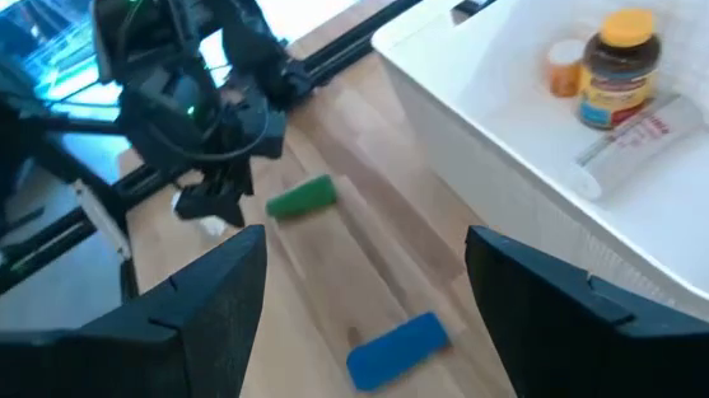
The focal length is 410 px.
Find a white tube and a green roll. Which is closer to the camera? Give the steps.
White tube: pixel (607, 164), depth ≈ 44.7 cm
Green roll: pixel (313, 195), depth ≈ 59.8 cm
Compare the depths: 44.7 < 59.8
Closer: white tube
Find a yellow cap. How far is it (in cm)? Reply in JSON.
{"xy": [626, 29], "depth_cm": 43.3}
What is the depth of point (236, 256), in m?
0.085
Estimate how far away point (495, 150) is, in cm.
32.0
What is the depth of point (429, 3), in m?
0.456
